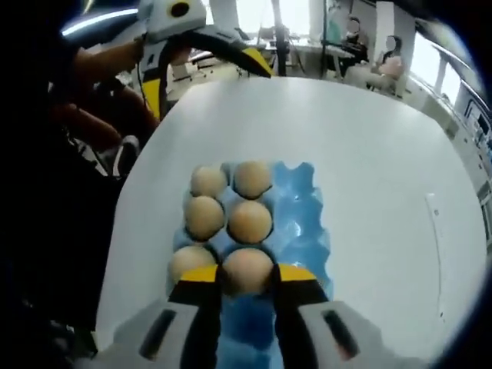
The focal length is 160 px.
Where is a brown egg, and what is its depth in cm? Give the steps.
Pixel: (204, 213)
Edge pixels: (204, 196), (204, 240)
Size in pixels = 240 − 196 = 44 px
Actual size ≈ 4.0 cm
Depth = focal length × actual size ÷ size in pixels = 160 × 4.0 ÷ 44 = 14.5 cm
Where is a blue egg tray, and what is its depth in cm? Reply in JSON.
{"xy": [297, 240], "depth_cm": 13.9}
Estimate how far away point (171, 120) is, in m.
0.344
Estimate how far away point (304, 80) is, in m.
0.414
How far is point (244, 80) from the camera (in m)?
0.440
